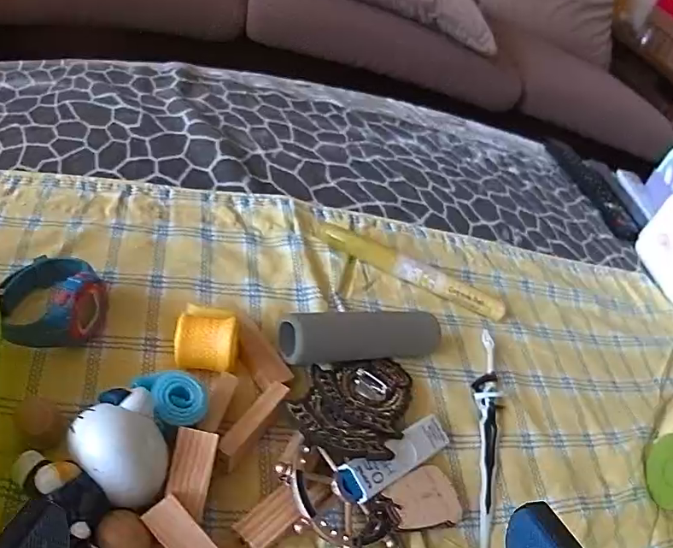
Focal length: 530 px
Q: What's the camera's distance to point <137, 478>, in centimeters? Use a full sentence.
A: In this image, the depth of point <137, 478> is roughly 18.3 cm.
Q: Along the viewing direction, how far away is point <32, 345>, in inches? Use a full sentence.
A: Point <32, 345> has a depth from the camera of 9.4 in.
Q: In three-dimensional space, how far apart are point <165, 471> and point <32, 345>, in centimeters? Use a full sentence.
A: Measured in 3D, the distance from point <165, 471> to point <32, 345> is 10.6 cm.
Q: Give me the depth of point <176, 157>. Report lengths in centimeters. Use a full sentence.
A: The distance from the camera to point <176, 157> is 40.4 cm.
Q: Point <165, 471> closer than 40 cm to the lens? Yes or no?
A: yes
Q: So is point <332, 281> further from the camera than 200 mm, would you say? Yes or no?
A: yes
